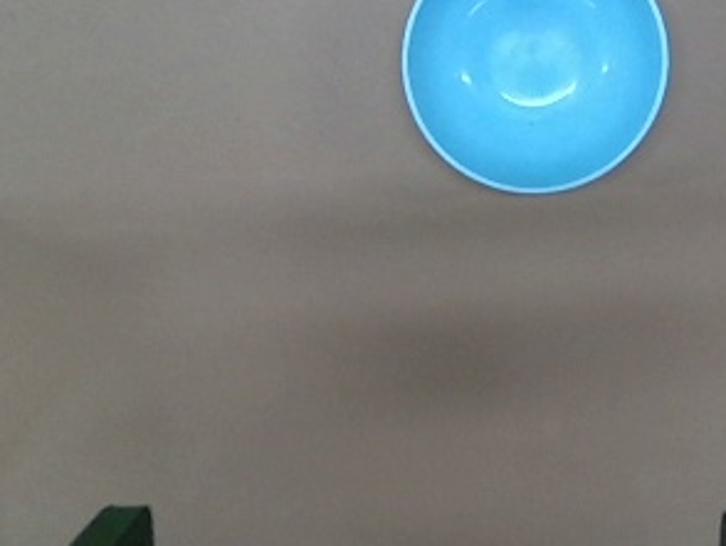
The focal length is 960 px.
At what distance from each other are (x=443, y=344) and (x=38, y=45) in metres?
0.287

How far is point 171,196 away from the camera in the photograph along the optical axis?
572 mm

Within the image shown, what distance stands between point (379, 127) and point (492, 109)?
0.067 m

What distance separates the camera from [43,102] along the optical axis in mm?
569

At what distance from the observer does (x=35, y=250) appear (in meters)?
0.595

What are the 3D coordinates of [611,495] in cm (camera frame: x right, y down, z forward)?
(15.1, 13.5, 58.2)

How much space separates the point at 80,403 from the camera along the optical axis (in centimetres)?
61.8

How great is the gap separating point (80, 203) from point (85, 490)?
180mm

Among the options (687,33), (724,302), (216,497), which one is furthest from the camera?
(216,497)

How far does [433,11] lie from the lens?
0.488 m

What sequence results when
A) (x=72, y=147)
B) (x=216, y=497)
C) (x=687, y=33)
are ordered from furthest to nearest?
(x=216, y=497) > (x=72, y=147) > (x=687, y=33)

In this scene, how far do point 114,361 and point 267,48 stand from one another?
0.211 m

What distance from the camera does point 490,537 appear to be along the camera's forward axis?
0.601 metres

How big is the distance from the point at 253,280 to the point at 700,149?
0.884 ft

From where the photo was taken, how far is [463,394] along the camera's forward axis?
57.8 cm

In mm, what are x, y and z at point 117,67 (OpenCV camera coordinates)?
(-137, -117, 557)

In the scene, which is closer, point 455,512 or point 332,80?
point 332,80

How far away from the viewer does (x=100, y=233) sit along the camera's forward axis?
585 millimetres

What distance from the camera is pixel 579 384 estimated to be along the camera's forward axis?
1.857ft

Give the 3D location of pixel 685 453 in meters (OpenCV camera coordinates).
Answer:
(0.194, 0.109, 0.567)

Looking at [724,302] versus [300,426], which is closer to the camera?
[724,302]

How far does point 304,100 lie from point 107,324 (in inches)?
7.15

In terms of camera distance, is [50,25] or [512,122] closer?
[512,122]
